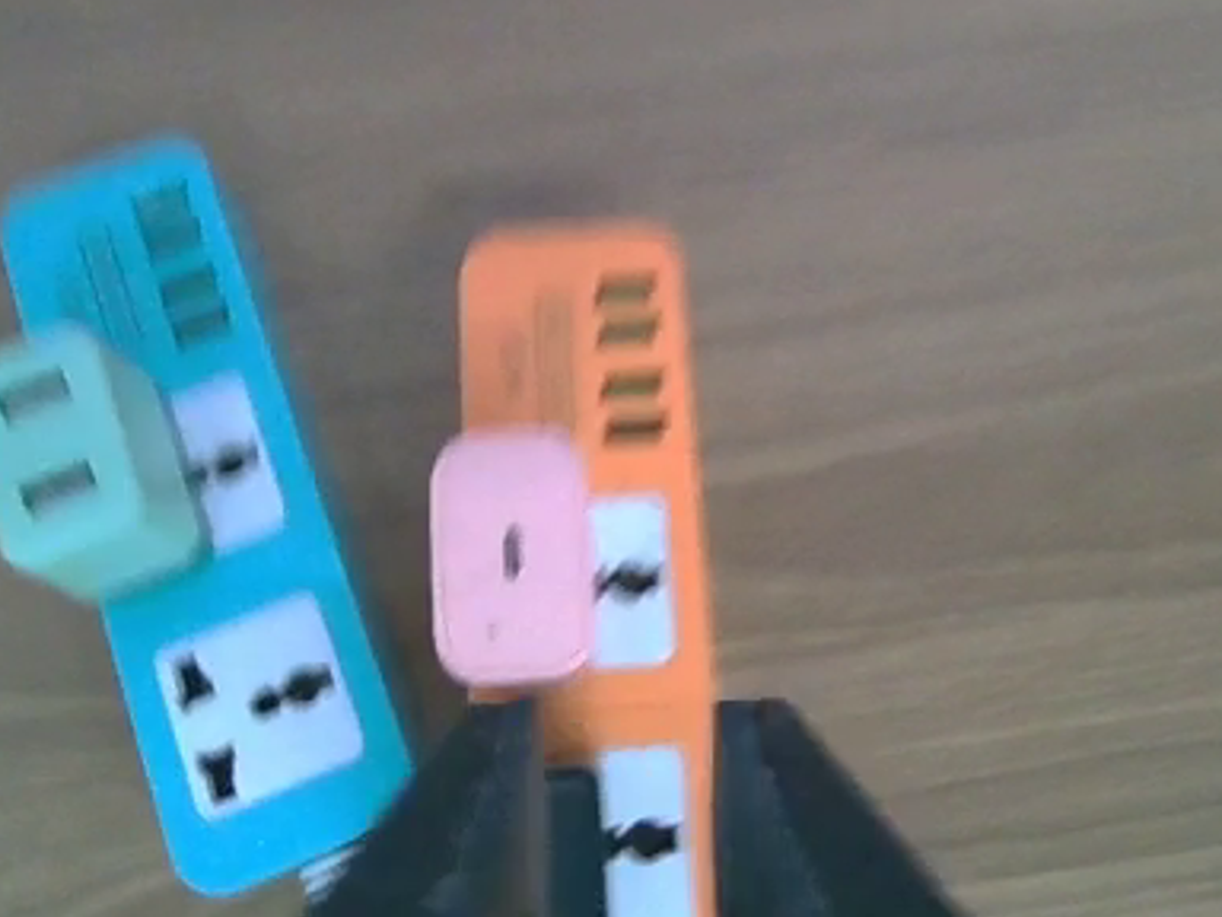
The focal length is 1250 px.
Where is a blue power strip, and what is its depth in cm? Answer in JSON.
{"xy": [262, 708], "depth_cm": 24.6}
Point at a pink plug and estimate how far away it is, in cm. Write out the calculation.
Pixel: (510, 501)
Edges: (435, 560), (590, 555)
Size in the image = sqrt((590 - 435)^2 + (560 - 555)^2) = 155 px
Real size: about 2.7 cm
Depth = focal length * real size / size in the image = 1250 * 2.7 / 155 = 21.8 cm
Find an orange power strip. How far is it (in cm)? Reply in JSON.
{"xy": [574, 316], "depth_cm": 27.2}
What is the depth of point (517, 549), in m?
0.214
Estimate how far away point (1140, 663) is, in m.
0.278
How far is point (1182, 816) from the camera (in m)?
0.074
